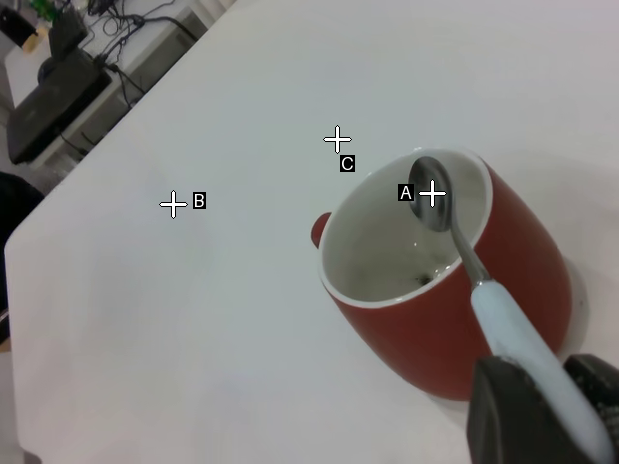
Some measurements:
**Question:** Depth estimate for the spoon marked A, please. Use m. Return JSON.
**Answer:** {"estimate_m": 0.196}

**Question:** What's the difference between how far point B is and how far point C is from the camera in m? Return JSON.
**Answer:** {"estimate_m": 0.101}

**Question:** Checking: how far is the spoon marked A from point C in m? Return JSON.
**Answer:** {"estimate_m": 0.266}

